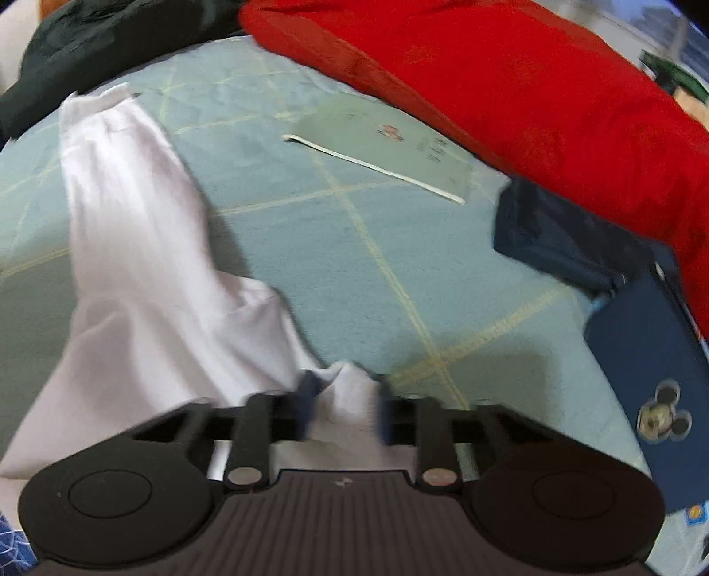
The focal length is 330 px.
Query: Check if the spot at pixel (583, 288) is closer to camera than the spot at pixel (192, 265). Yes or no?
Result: no
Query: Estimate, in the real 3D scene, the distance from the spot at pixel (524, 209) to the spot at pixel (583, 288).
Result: It comes to 8.7 centimeters.
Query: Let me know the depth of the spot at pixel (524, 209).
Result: I'd estimate 23.4 centimeters.
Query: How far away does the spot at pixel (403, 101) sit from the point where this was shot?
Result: I'd say 34.6 centimeters.
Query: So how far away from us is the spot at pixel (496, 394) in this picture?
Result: 17.2 centimeters.
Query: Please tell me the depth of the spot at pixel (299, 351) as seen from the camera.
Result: The spot at pixel (299, 351) sits about 16.8 centimeters away.
